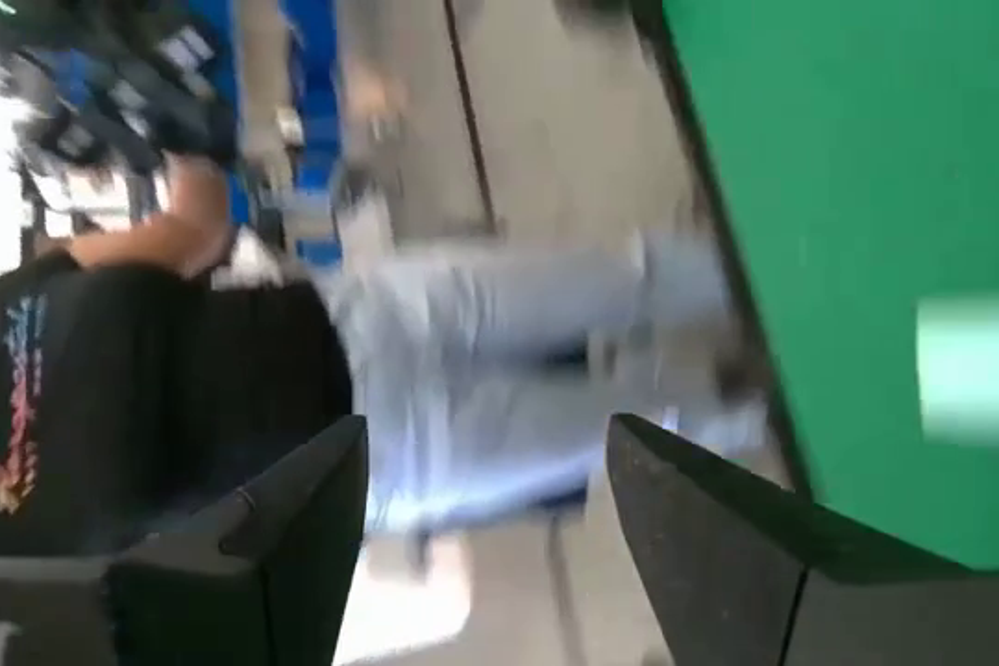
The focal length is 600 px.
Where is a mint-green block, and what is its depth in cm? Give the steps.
Position in the image: (964, 370)
Endpoints: (966, 296), (966, 443)
Size in the image = 443 - 296 = 147 px
Real size: about 4.8 cm
Distance = focal length * real size / size in the image = 600 * 4.8 / 147 = 19.6 cm
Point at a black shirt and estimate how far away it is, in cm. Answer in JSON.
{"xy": [93, 426], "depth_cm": 54.1}
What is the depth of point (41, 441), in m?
0.540
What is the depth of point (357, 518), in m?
0.094
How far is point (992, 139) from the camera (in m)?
0.183
